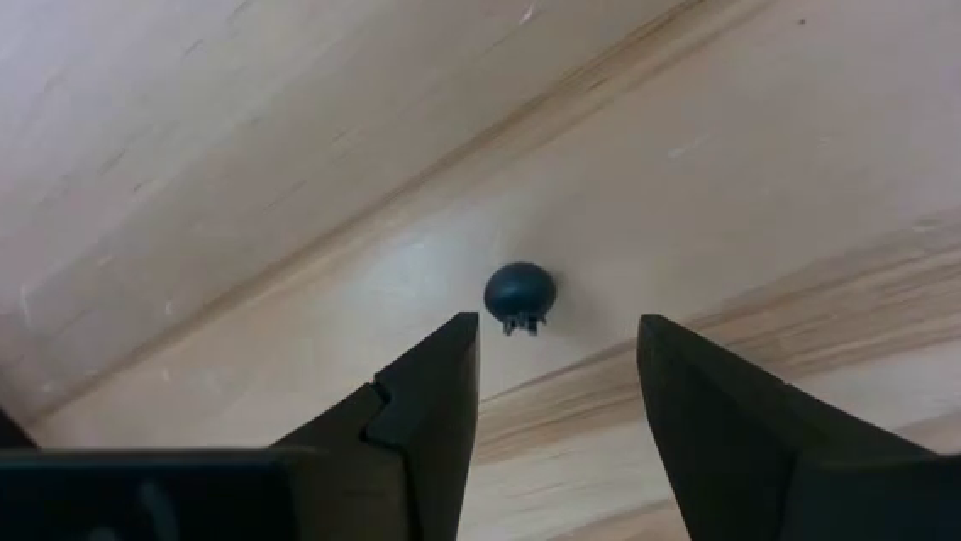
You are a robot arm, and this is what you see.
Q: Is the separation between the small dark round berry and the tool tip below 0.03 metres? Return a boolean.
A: True
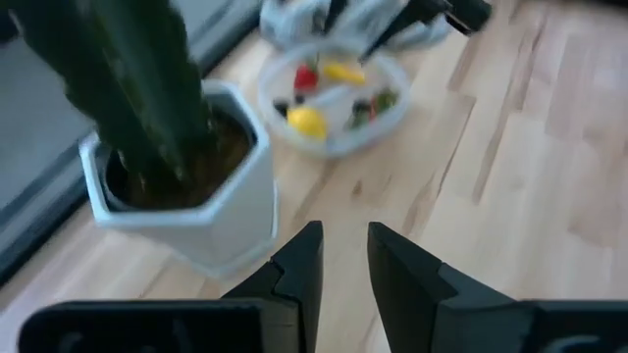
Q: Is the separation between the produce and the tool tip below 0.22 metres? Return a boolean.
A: False
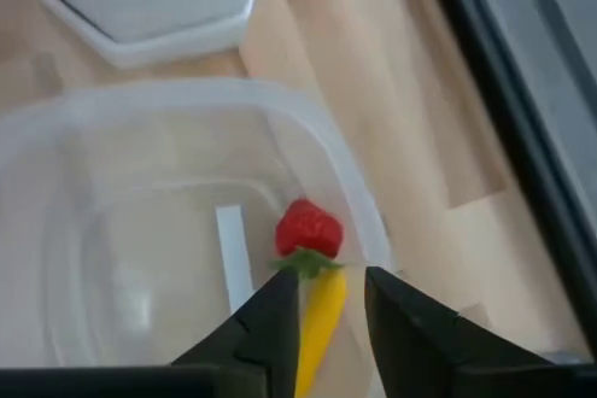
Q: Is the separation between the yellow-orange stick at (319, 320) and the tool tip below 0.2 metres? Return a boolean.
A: True
